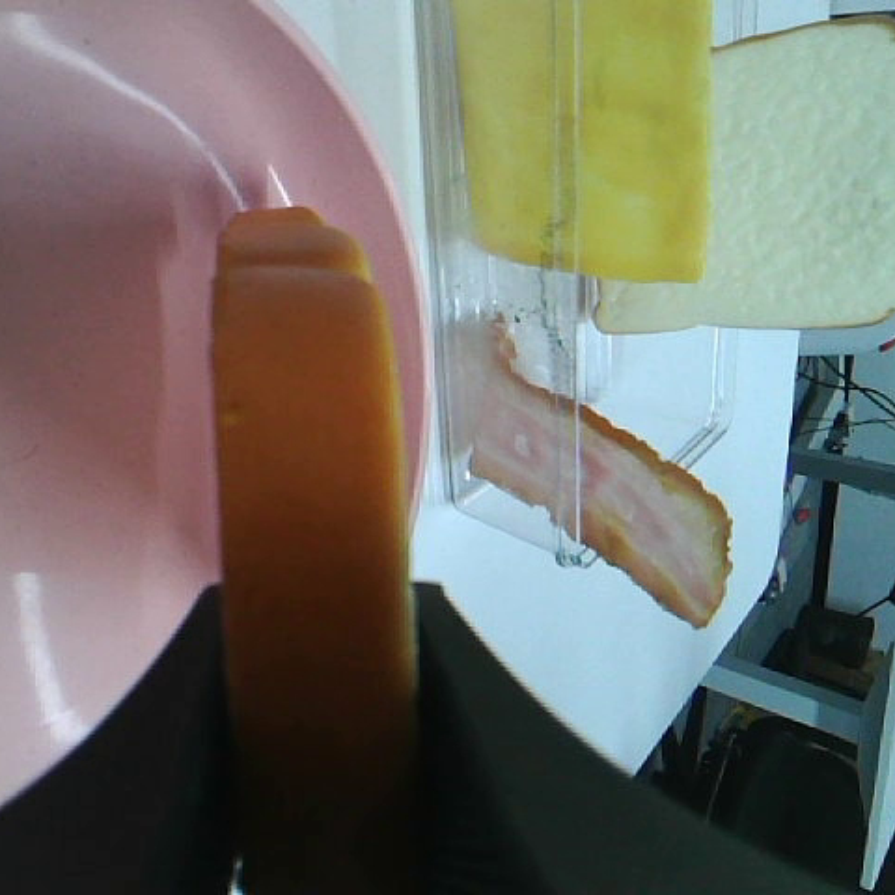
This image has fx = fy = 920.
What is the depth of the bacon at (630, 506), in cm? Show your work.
Physical size ≈ 9.1 cm
Edges: (484, 403), (726, 574)
Size in the image = sqrt((726 - 484)^2 + (574 - 403)^2) = 296 px
Distance from the camera = focal length * physical size / size in the image = 920 * 9.1 / 296 = 28.3 cm
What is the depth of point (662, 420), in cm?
38.8
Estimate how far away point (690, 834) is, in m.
0.066
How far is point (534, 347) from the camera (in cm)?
27.9
